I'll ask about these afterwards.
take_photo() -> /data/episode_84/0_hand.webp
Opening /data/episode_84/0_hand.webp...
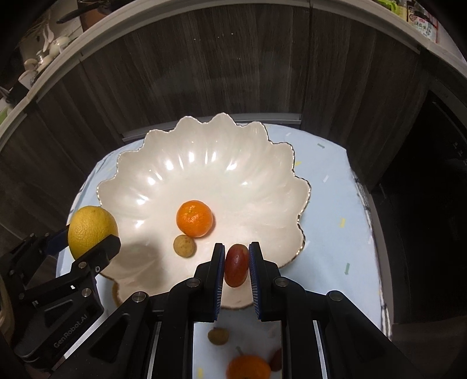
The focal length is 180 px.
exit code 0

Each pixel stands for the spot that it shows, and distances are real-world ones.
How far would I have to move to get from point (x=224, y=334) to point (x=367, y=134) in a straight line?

Point (x=224, y=334) and point (x=367, y=134) are 0.642 m apart.

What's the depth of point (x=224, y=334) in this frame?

The image puts point (x=224, y=334) at a depth of 0.153 m.

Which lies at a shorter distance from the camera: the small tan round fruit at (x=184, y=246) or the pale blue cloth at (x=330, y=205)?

Comparing the small tan round fruit at (x=184, y=246) with the pale blue cloth at (x=330, y=205), the nearer to the camera is the small tan round fruit.

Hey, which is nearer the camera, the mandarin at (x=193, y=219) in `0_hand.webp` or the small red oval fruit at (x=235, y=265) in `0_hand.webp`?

Comparing how far the mandarin at (x=193, y=219) in `0_hand.webp` and the small red oval fruit at (x=235, y=265) in `0_hand.webp` are from the camera, the nearer is the small red oval fruit.

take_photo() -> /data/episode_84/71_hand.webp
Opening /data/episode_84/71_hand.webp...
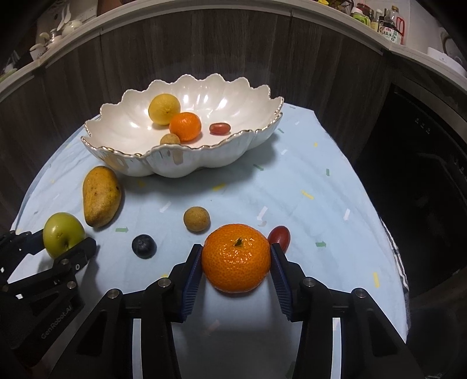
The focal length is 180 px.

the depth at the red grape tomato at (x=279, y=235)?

The z-distance from the camera to the red grape tomato at (x=279, y=235) is 0.138 m.

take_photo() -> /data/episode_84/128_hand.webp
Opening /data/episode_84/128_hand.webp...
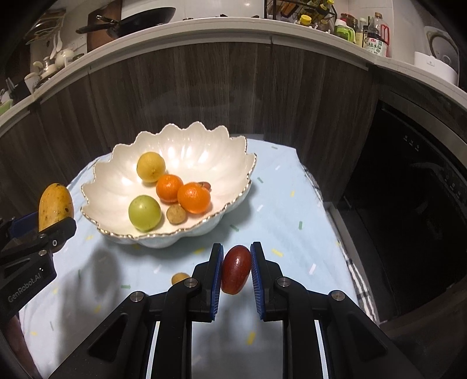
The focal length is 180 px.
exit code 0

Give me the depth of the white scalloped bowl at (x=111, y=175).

The distance between the lens and the white scalloped bowl at (x=111, y=175) is 0.273 m.

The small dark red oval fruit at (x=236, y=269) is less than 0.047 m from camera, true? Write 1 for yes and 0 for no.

0

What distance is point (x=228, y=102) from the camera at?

From the lens, point (x=228, y=102) is about 0.480 m away.

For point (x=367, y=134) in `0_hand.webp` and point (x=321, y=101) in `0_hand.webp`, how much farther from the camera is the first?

Subtracting the depth of point (x=321, y=101) in `0_hand.webp` from that of point (x=367, y=134) in `0_hand.webp` gives 0.059 m.

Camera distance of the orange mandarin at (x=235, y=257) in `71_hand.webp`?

The orange mandarin at (x=235, y=257) in `71_hand.webp` sits 0.096 m from the camera.

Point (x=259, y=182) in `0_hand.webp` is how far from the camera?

The z-distance from the camera to point (x=259, y=182) in `0_hand.webp` is 0.247 m.

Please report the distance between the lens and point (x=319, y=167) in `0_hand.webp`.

The range from the camera to point (x=319, y=167) in `0_hand.webp` is 0.262 m.

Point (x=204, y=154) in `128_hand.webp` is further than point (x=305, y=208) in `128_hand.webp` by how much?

Subtracting the depth of point (x=305, y=208) in `128_hand.webp` from that of point (x=204, y=154) in `128_hand.webp` gives 0.079 m.

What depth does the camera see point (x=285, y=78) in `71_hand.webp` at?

Relative to the camera, point (x=285, y=78) in `71_hand.webp` sits at a depth of 0.441 m.

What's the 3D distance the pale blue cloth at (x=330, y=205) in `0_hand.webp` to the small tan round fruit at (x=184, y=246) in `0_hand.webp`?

Going straight from the pale blue cloth at (x=330, y=205) in `0_hand.webp` to the small tan round fruit at (x=184, y=246) in `0_hand.webp` covers 0.199 m.

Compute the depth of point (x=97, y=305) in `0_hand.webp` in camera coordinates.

Point (x=97, y=305) in `0_hand.webp` lies at roughly 0.068 m from the camera.

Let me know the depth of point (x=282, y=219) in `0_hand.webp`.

Along the camera's viewing axis, point (x=282, y=219) in `0_hand.webp` is 0.198 m out.

